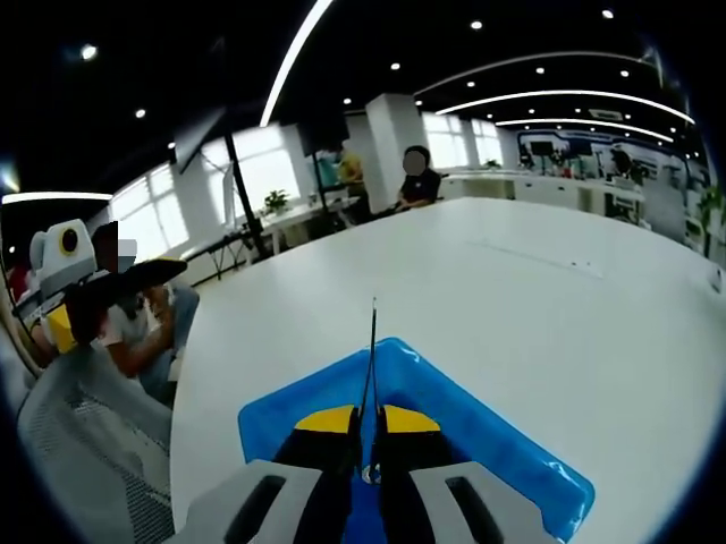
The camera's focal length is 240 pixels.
**What is the depth value of the spot at x=346, y=158? Measure in centimetres.**
It's roughly 217.0 cm from the lens.

**What is the depth value of the spot at x=338, y=308? Measure in centimetres.**
It's roughly 33.1 cm from the lens.

**What is the depth value of the spot at x=523, y=214? Measure in centimetres.**
It's roughly 60.5 cm from the lens.

**What is the depth value of the spot at x=277, y=340? Measure in centimetres.**
It's roughly 28.7 cm from the lens.

**What is the depth value of the spot at x=422, y=337? Measure in centimetres.**
It's roughly 23.9 cm from the lens.

**What is the depth value of the spot at x=246, y=326? Measure in centimetres.**
It's roughly 33.6 cm from the lens.

**Could you estimate how far the spot at x=479, y=316 is from the camera? Measure in centimetres.**
Close to 24.7 cm.

**How far is the spot at x=338, y=308 from the spot at x=346, y=158? Measure in centimetres.**
I get 229.7 cm.

